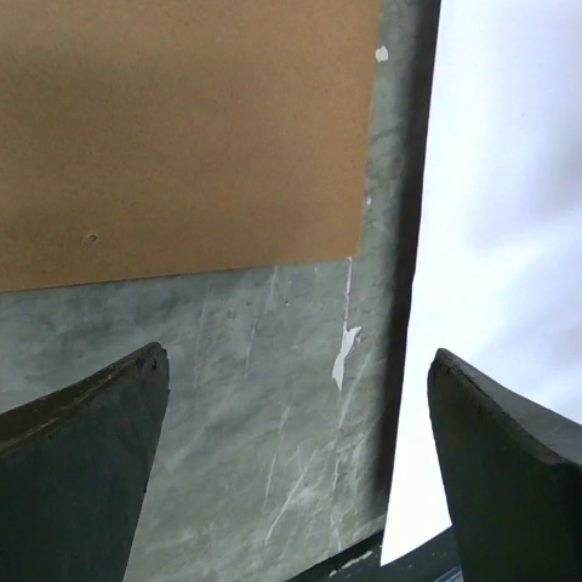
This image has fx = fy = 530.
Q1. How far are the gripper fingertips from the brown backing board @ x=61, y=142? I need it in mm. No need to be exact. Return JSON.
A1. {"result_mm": 93}

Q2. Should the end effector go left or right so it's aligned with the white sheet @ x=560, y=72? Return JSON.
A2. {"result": "right"}

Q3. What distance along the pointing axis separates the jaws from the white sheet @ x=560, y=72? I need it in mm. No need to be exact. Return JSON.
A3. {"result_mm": 204}

